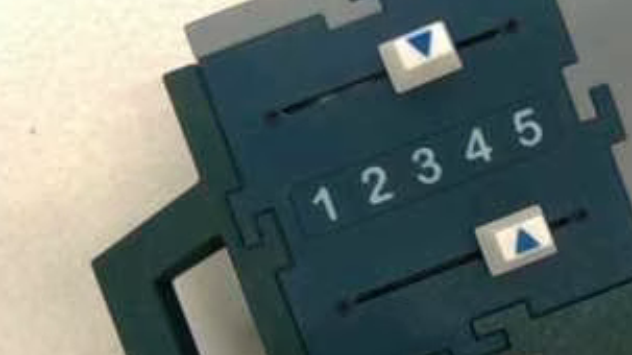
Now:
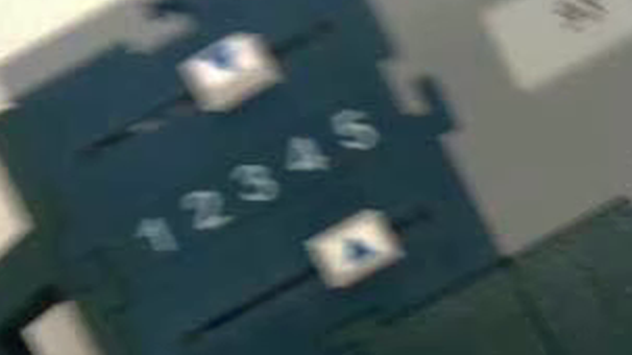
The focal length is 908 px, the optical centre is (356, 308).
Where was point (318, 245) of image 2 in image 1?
[488, 232]
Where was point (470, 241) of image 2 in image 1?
[626, 247]
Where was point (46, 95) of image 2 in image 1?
[238, 56]
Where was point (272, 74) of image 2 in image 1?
[453, 63]
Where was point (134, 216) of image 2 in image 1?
[310, 182]
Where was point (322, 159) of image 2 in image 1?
[493, 152]
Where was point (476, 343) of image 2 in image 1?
[617, 346]
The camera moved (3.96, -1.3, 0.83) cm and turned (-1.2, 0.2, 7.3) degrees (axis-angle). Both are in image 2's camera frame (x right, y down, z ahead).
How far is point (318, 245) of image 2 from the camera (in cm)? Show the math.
In image 1: (488, 232)
Lens distortion: small
Without the rotation = (488, 232) rotated by (1.2, -0.2, -7.3) degrees = (473, 197)
Disparity in x = 473 - 318 = 155 px
Pixels from centre = 473 - 356 = 117 px
Depth = (focal length * move right - pixels from centre * move ahead) / disparity = (908 * 3.96 - 117 * 0.83) / 155 = (3595.68 - 97.11) / 155 = 3498.57 / 155 = 22.6 cm
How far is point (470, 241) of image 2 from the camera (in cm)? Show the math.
In image 1: (626, 247)
Lens distortion: small
Without the rotation = (626, 247) rotated by (1.2, -0.2, -7.3) degrees = (612, 194)
Disparity in x = 612 - 470 = 142 px
Pixels from centre = 612 - 356 = 256 px
Depth = (focal length * move right - pixels from centre * move ahead) / disparity = (908 * 3.96 - 256 * 0.83) / 142 = (3595.68 - 212.48) / 142 = 3383.2 / 142 = 23.8 cm
